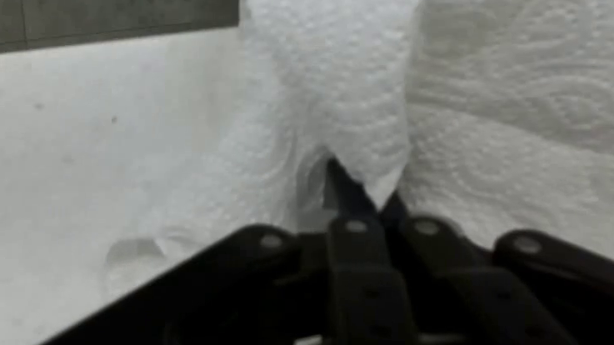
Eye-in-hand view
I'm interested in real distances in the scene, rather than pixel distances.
* **line length the spot at (426, 203) to the spot at (544, 7):** 5.6 centimetres
* **the spot at (356, 167) z-depth:** 14.7 centimetres
* **dist the spot at (356, 167) to the spot at (496, 216):** 4.3 centimetres
